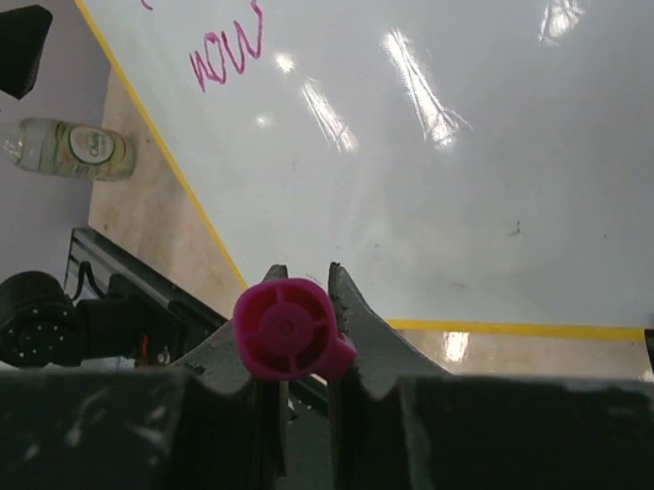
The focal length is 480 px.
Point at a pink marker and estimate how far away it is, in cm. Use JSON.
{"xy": [291, 340], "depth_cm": 7.5}
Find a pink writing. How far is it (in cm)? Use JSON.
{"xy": [217, 43], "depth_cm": 23.2}
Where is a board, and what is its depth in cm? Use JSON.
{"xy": [455, 105], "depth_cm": 17.1}
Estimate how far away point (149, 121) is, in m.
0.312
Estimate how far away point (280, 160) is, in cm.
24.8
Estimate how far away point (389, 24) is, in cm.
17.1
